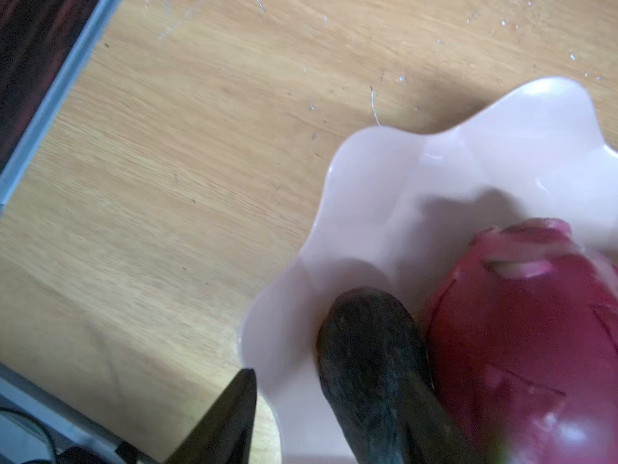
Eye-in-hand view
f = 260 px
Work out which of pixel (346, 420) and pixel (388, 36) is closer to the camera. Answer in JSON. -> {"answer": "pixel (346, 420)"}
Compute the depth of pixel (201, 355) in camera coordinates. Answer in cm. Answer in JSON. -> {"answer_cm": 18.0}
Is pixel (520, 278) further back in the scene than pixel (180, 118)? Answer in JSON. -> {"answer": false}
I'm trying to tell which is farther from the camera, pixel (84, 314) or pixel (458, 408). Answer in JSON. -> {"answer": "pixel (84, 314)"}
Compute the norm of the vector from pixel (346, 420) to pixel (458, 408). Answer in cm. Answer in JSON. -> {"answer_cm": 4.5}
